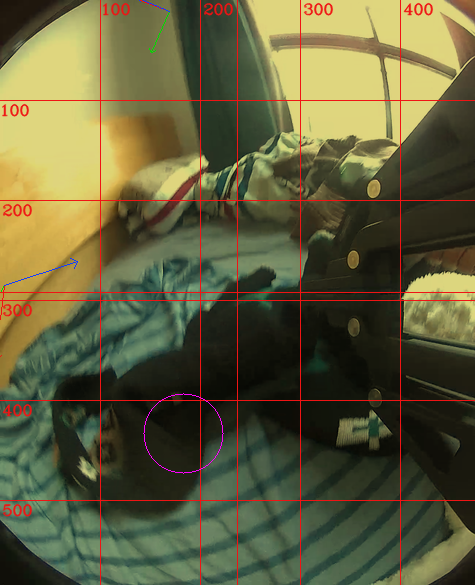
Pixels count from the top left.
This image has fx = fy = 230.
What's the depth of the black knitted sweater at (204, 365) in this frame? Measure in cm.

18.6 centimeters

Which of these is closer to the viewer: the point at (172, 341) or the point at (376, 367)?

The point at (376, 367)

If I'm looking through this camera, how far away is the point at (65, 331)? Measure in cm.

36.2 centimeters

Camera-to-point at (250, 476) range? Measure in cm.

15.1 centimeters

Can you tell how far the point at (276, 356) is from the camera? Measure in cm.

18.2 centimeters

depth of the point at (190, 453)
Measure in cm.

16.7 centimeters

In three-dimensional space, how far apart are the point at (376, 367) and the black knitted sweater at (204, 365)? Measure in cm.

15.0 centimeters

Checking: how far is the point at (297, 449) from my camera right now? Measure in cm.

16.7 centimeters

